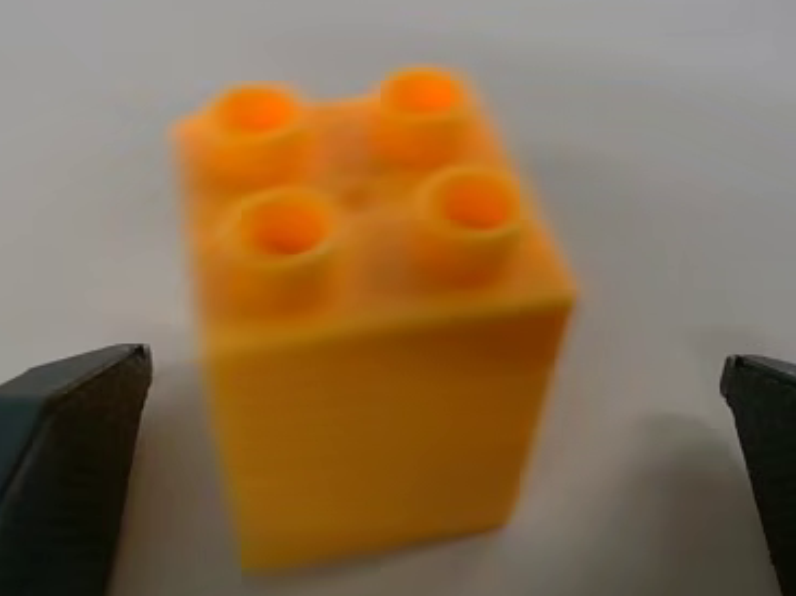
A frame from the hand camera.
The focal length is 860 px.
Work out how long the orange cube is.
approx. 4.8 cm
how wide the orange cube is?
approx. 3.2 cm
